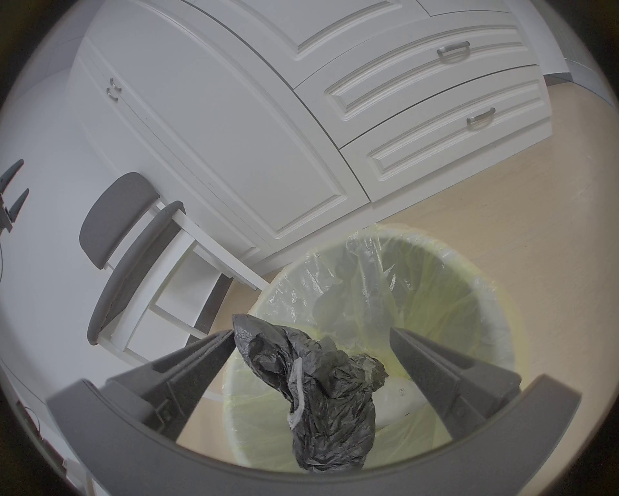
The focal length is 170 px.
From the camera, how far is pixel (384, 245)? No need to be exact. About 14 cm
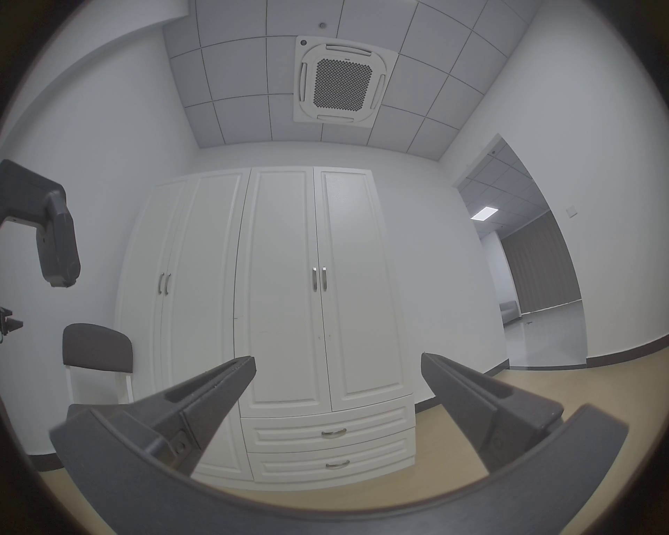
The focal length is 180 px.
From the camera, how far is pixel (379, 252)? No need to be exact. About 94 cm
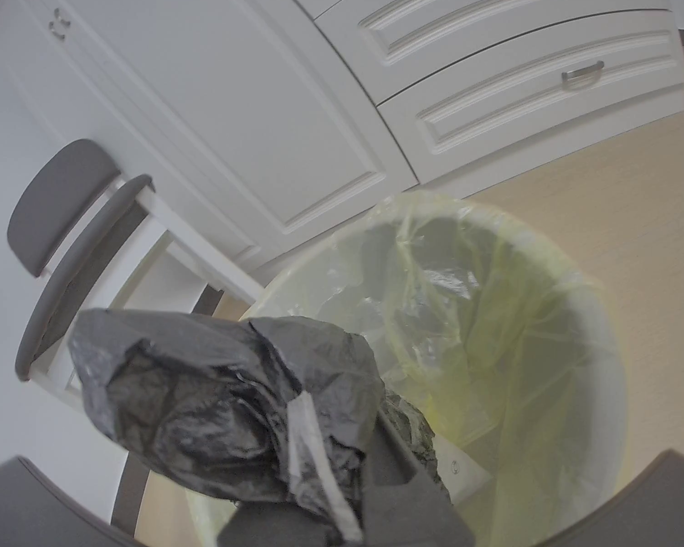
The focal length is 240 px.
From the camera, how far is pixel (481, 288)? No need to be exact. About 12 cm
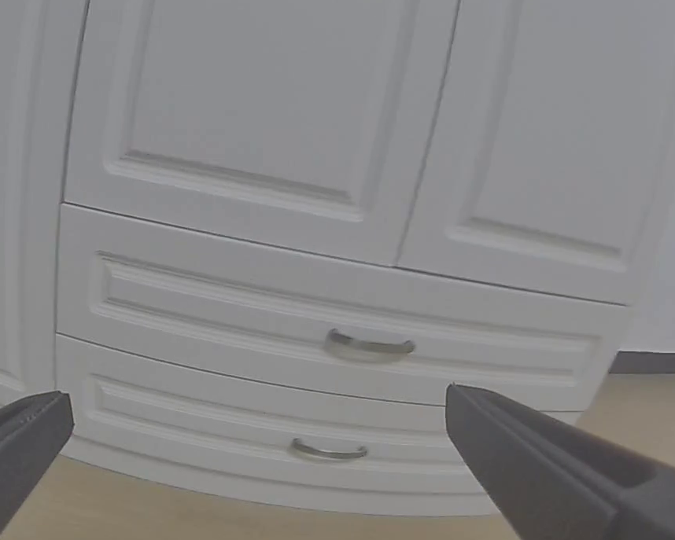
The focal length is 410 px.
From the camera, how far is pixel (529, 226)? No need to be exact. About 49 cm
